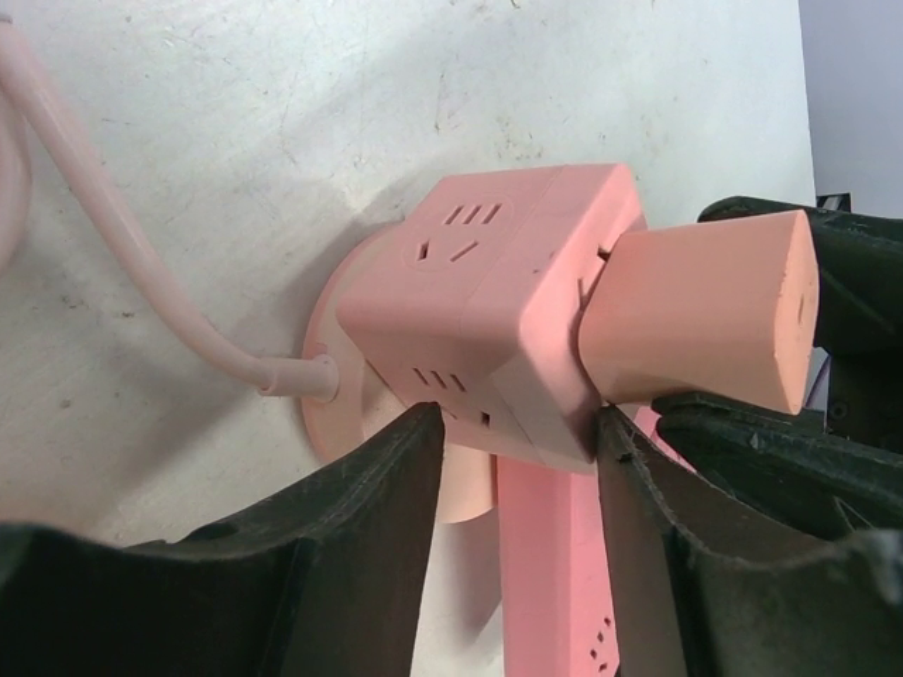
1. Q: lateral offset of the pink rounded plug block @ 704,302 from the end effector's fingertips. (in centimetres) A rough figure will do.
right by 4
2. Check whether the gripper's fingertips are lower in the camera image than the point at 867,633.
no
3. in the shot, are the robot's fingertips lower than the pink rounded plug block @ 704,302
yes
